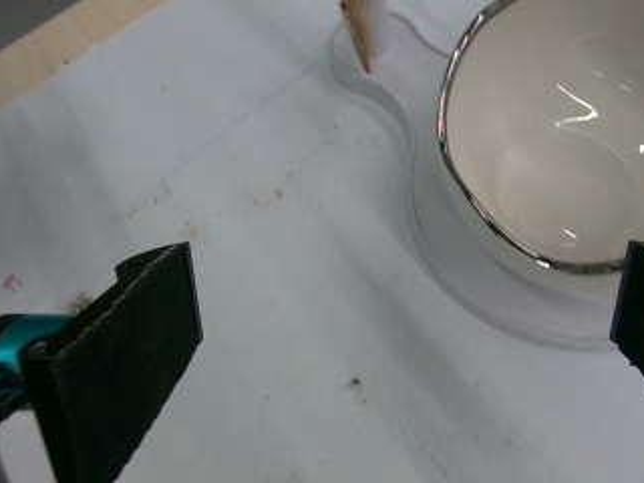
camera-to-pixel (67,411) distance (centimeters): 5.9
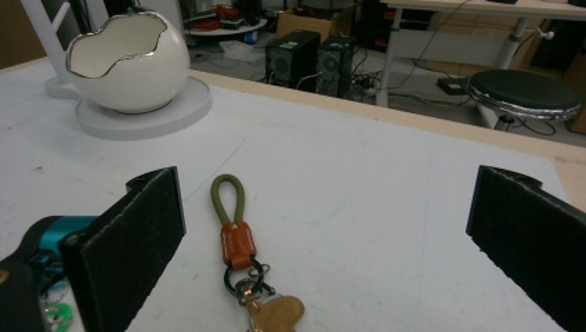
camera-to-pixel (441,89) distance (centimeters): 202.9
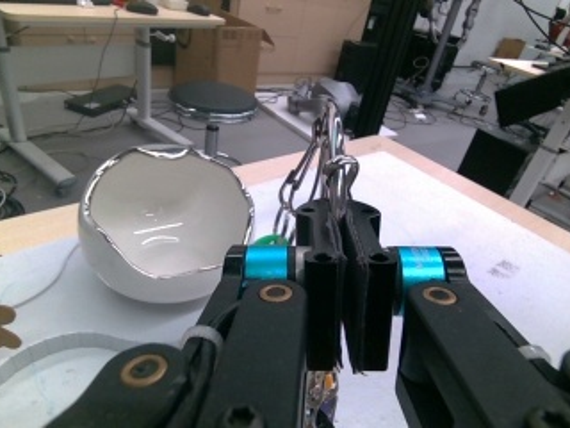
camera-to-pixel (538,205) distance (centimeters): 227.4
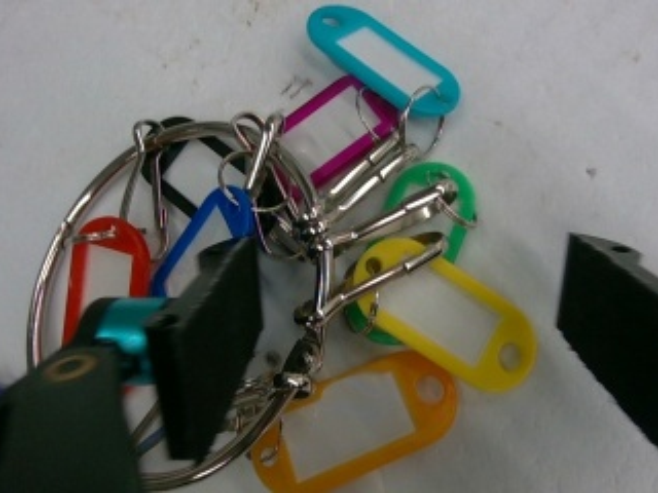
camera-to-yellow tag at (463,319) distance (centimeters): 10.4
